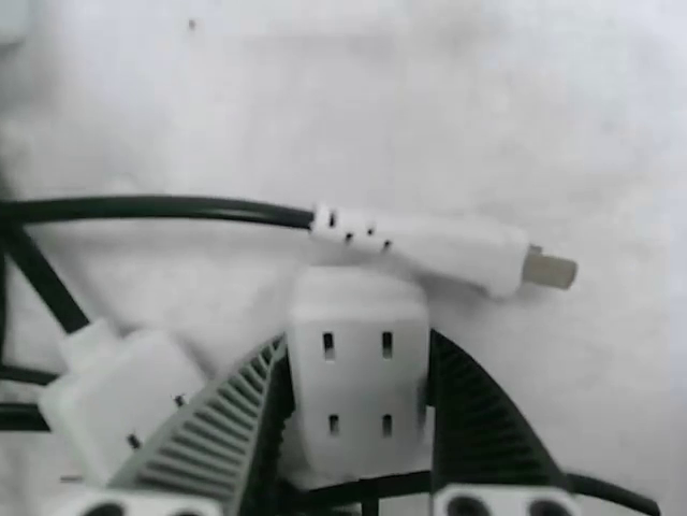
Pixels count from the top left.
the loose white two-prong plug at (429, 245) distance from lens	0.098 m
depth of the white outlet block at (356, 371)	0.099 m
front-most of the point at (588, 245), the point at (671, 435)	the point at (588, 245)
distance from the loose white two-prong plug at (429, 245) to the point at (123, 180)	0.071 m
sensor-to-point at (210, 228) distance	0.116 m
